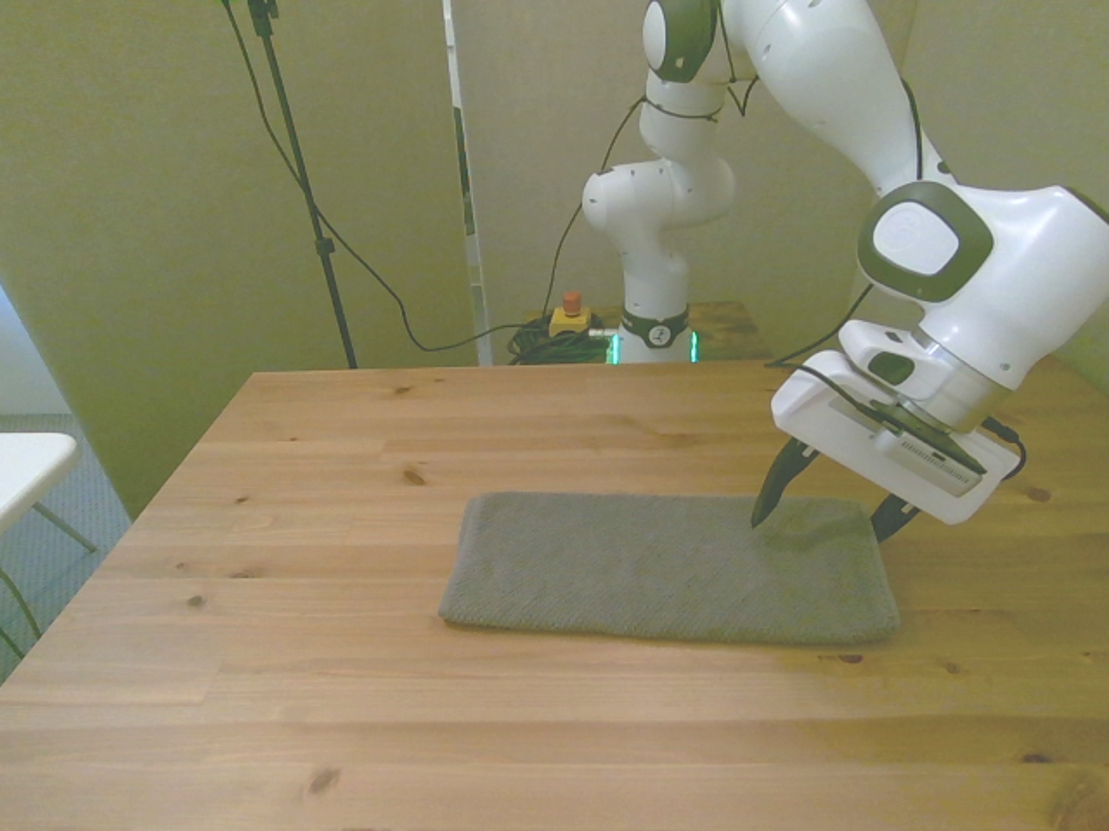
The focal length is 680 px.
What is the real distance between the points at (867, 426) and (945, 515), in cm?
11.2
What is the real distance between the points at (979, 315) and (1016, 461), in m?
0.15
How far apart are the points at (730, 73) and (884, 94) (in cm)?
20.9
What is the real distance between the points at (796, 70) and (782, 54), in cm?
2.1
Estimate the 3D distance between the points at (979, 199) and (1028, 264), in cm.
6.8
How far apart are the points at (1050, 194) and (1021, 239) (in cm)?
3.6
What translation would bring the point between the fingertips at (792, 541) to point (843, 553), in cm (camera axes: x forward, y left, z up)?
-1.3, -4.2, -0.9
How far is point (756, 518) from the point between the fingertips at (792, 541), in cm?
4.9
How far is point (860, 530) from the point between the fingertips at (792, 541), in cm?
6.0
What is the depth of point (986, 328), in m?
0.50
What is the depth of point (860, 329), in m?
0.55
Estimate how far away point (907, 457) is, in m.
0.57
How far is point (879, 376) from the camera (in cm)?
53.0
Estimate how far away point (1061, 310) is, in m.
0.48
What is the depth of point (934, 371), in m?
0.52
